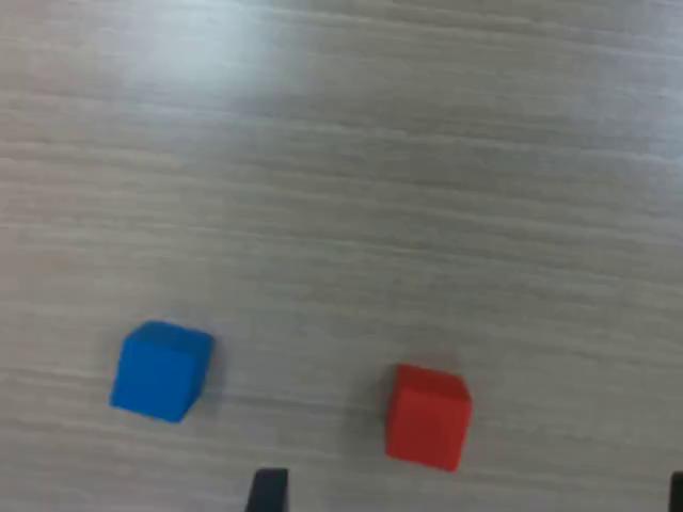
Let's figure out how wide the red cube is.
roughly 0.026 meters
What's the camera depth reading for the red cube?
roughly 0.221 meters
